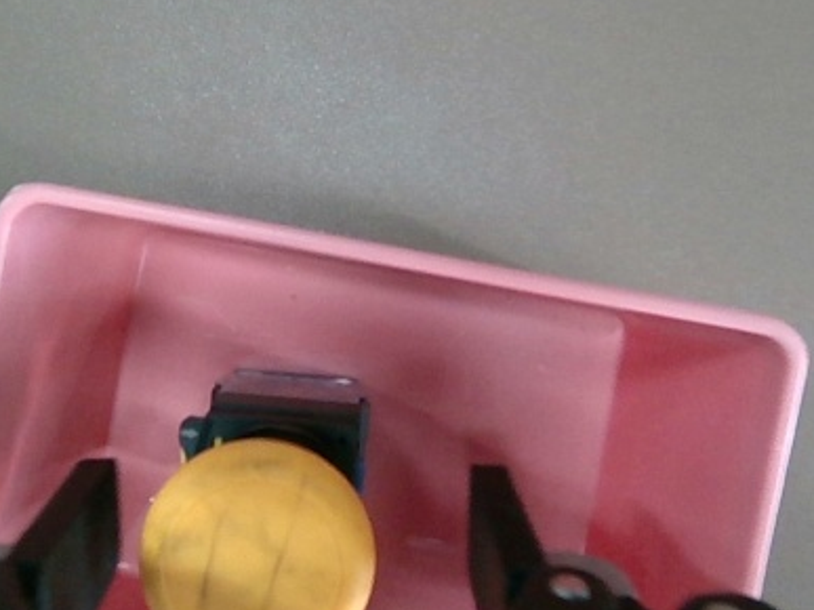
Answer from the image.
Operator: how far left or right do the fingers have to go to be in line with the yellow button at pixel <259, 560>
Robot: Left by 0.4 centimeters.
